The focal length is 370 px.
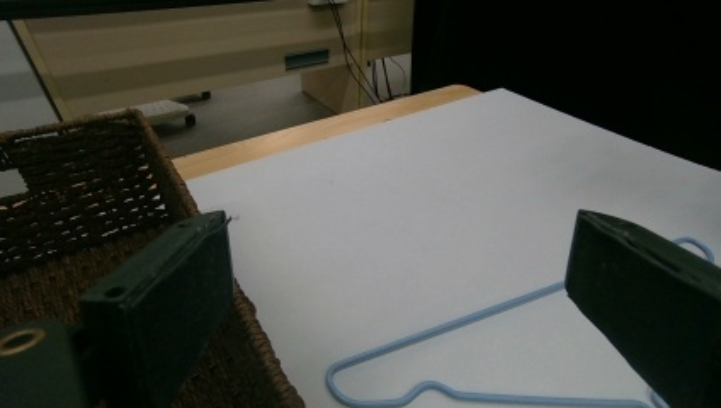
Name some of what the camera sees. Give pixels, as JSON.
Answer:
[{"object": "hanger", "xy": [441, 352]}]

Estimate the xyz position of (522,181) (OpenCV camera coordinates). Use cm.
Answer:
(20.3, -2.7, 45.4)

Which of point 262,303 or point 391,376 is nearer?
point 391,376

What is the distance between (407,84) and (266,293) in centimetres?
192.1

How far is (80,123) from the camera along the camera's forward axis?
0.941ft

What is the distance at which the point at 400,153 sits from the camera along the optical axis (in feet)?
1.62

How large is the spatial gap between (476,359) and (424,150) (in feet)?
1.00

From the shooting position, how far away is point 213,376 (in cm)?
24.6

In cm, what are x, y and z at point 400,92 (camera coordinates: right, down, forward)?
(22.7, -60.7, 202.1)

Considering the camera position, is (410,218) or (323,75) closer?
(410,218)

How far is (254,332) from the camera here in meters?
0.15

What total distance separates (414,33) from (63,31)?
109.7cm

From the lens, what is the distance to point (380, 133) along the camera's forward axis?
54.0 centimetres

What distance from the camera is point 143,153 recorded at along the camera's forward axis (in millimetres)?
323

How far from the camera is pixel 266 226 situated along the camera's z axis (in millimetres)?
370

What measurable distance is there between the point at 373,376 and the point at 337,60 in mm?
1610

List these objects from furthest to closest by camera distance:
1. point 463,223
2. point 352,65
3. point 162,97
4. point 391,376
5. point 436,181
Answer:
1. point 352,65
2. point 162,97
3. point 436,181
4. point 463,223
5. point 391,376

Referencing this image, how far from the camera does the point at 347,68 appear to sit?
1.74 m
